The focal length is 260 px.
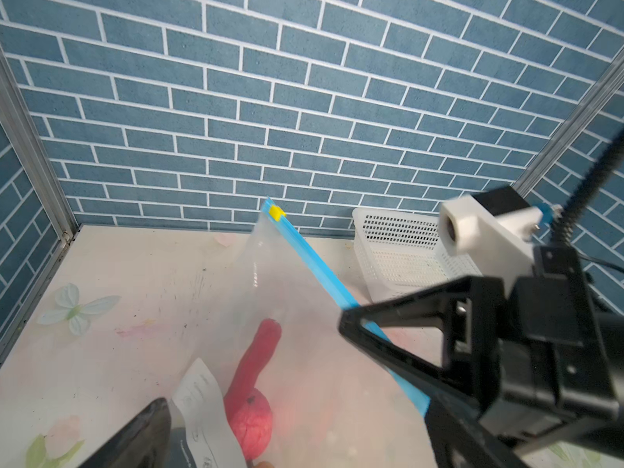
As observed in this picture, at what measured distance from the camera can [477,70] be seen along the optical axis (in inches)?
23.81

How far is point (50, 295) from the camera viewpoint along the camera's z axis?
0.442 meters

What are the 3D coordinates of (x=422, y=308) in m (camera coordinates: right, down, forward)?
(0.061, 0.040, 0.147)

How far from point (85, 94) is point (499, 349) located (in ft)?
2.133

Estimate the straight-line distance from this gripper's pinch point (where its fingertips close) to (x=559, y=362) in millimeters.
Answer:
100

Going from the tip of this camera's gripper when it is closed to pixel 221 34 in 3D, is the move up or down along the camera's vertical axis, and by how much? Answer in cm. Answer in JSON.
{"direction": "up", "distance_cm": 36.7}

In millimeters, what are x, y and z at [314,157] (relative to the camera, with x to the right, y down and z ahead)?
(2, -165, 637)

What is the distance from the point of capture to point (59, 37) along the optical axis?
41.0cm

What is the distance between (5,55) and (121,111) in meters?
0.155

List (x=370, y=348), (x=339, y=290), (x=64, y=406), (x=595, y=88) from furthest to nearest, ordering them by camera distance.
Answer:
(x=595, y=88) → (x=64, y=406) → (x=339, y=290) → (x=370, y=348)

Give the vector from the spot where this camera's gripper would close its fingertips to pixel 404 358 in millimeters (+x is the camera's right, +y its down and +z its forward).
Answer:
(53, 2, 43)

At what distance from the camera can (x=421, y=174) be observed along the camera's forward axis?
2.447 ft

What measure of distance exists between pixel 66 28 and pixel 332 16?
41.7cm

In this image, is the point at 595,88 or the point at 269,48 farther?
the point at 595,88

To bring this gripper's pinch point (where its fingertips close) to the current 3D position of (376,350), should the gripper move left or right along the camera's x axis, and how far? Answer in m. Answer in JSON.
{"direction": "right", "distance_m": 0.041}

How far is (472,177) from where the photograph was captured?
2.606ft

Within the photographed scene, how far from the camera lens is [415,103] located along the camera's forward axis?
2.016ft

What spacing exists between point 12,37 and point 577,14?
99.4 centimetres

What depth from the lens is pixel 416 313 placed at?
0.487ft

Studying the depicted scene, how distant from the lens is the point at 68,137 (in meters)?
0.490

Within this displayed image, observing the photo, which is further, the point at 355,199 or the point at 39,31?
the point at 355,199

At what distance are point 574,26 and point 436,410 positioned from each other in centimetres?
83.3

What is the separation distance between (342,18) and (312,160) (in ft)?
0.814

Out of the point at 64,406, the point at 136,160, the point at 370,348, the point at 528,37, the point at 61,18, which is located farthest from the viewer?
the point at 528,37

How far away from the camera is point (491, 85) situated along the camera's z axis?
2.077ft

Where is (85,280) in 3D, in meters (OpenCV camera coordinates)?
(-0.440, 0.085, 0.480)

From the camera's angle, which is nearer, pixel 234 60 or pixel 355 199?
pixel 234 60
